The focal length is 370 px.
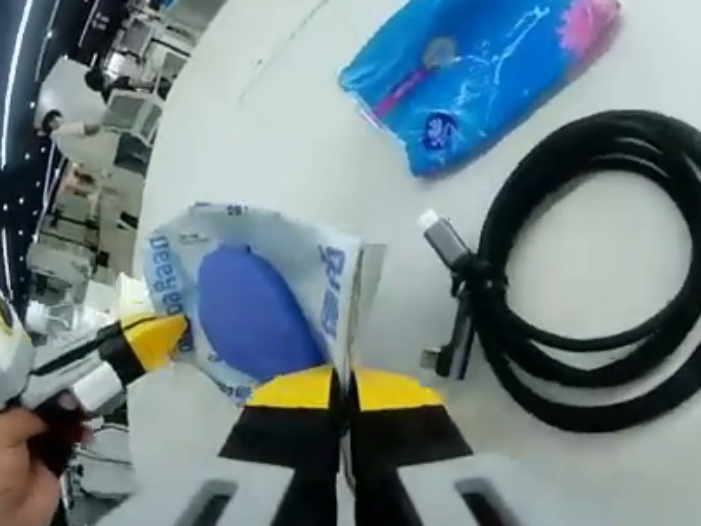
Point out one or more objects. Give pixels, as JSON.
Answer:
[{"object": "coiled black cable", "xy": [606, 264]}, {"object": "packet", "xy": [340, 276]}]

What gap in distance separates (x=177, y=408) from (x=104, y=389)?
0.185 meters

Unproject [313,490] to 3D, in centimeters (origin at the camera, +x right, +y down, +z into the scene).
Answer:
(-0.7, 4.7, 6.5)

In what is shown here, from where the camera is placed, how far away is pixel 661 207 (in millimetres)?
88

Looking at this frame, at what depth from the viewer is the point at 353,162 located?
0.211 meters

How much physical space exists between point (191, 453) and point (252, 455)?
30.2 cm

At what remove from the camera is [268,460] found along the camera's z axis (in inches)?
2.74

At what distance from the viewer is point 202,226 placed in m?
0.195

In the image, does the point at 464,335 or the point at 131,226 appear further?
the point at 131,226

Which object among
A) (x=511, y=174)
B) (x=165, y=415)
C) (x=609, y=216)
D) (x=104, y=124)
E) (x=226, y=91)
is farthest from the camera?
(x=104, y=124)

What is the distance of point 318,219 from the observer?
224 mm

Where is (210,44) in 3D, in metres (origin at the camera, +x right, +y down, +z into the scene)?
(-0.314, -0.477, 0.669)

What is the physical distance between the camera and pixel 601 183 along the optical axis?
10.6 cm

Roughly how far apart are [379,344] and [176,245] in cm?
14.6

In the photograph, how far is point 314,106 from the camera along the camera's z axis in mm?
259

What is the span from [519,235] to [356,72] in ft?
0.340

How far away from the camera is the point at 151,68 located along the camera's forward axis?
2.737 metres

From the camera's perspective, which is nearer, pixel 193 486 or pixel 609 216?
pixel 193 486
